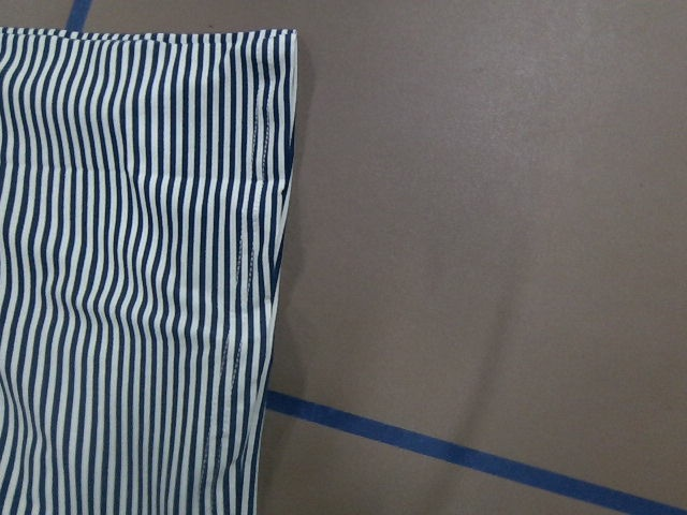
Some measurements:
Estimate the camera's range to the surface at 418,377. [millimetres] About 257 mm.
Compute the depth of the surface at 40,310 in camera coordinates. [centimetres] Close to 25.4 cm.
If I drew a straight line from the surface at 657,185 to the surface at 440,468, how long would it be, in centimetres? It's about 18.9 cm.
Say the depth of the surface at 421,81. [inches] Roughly 10.6 in from the viewpoint.
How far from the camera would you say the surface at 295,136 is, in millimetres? Maybe 267 mm.
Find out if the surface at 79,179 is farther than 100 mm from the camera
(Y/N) Y.
